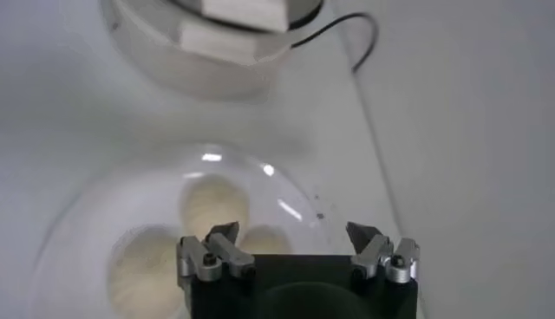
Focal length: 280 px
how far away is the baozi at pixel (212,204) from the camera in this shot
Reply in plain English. I'd say 35.7 centimeters.
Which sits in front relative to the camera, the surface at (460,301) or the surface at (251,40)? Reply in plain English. The surface at (251,40) is nearer.
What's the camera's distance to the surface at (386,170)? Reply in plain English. It's roughly 48.2 centimeters from the lens.
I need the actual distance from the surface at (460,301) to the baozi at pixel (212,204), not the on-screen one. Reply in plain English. Around 36.5 centimeters.
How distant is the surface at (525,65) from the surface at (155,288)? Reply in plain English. ~49.4 centimeters
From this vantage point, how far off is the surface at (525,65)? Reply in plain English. I'd estimate 33.3 centimeters.
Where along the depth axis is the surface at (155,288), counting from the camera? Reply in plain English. Roughly 30.7 centimeters.
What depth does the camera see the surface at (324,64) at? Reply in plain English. It's roughly 51.5 centimeters from the lens.
